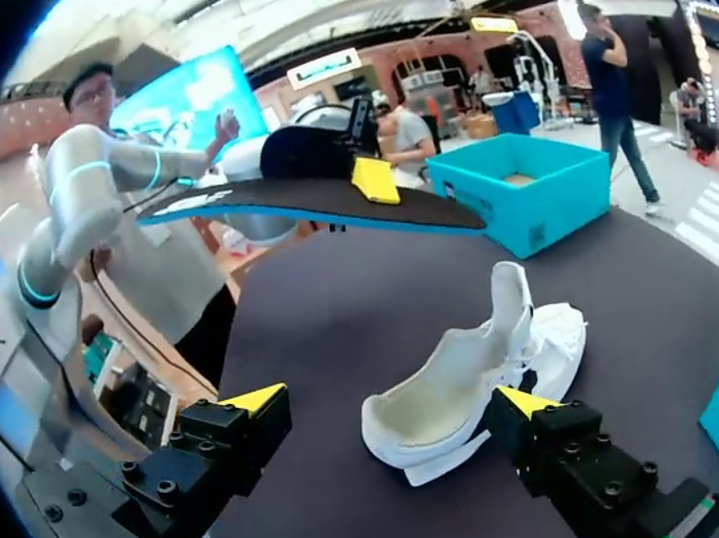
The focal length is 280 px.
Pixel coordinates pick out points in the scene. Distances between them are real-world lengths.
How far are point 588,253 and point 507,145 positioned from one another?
45.9 centimetres

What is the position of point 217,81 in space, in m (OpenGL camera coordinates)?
(-0.767, 0.978, -1.079)

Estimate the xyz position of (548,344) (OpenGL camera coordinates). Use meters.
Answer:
(0.185, -0.073, -0.223)

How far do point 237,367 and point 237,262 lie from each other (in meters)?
1.79

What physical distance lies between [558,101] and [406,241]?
205.32 inches

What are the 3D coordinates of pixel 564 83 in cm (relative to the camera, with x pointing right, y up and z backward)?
(402.2, 402.0, -364.8)

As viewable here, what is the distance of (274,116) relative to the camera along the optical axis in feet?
17.00

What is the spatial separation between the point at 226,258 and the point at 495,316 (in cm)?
248.2

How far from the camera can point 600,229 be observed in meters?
0.41

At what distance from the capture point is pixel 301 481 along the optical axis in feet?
0.91

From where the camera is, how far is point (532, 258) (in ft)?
1.44

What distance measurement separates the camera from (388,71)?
17.026 feet

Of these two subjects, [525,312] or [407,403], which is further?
[407,403]

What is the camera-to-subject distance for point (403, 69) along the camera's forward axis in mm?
5129

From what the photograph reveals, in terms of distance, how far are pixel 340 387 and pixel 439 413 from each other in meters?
0.19

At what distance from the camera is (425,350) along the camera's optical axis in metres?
0.38

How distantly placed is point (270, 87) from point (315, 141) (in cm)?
636.4

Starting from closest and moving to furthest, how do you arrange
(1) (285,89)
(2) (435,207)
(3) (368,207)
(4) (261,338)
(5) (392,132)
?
(3) (368,207)
(2) (435,207)
(4) (261,338)
(5) (392,132)
(1) (285,89)

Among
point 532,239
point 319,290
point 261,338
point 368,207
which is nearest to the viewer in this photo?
point 368,207

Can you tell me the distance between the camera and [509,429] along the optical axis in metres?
0.07

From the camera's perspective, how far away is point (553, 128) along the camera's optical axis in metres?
3.52

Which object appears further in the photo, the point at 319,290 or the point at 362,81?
the point at 362,81

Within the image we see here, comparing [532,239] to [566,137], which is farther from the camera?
[566,137]
